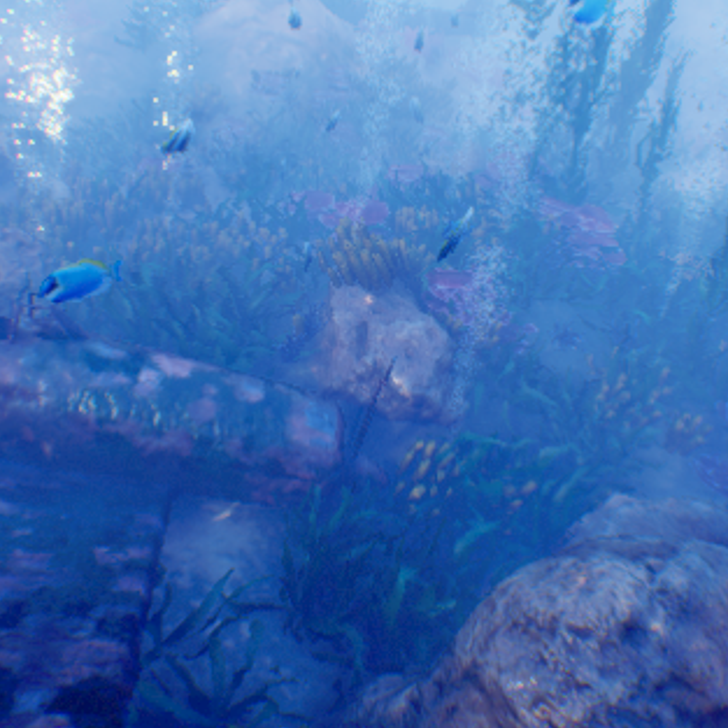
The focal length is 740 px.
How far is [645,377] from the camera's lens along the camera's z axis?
1112 cm

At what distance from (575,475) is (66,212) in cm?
953

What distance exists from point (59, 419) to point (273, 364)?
350cm

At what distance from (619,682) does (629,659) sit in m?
0.17

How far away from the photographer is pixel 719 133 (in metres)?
21.3

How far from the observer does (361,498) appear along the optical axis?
9255 mm

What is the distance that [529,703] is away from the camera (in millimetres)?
5486

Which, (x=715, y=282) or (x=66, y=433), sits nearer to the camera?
(x=66, y=433)

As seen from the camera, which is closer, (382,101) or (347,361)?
(347,361)

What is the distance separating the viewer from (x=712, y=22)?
3334cm

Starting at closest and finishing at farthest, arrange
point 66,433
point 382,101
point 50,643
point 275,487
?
point 50,643 → point 66,433 → point 275,487 → point 382,101

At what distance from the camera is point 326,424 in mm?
8648

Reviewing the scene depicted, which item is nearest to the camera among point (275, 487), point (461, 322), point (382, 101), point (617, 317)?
point (275, 487)

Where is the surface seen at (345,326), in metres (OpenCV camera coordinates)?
(-0.26, -0.58, 10.45)

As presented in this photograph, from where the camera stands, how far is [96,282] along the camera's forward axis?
18.8 ft

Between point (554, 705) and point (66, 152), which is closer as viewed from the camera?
point (554, 705)

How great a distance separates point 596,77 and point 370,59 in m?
11.4

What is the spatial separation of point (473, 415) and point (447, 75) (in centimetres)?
1937

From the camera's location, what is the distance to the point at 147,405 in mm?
8085

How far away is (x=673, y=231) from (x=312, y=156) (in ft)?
27.7

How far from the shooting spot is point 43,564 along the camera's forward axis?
644 cm

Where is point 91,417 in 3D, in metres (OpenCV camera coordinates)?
(-2.85, 0.51, 7.97)

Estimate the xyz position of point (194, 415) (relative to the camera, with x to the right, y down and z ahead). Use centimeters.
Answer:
(-183, 50, 819)
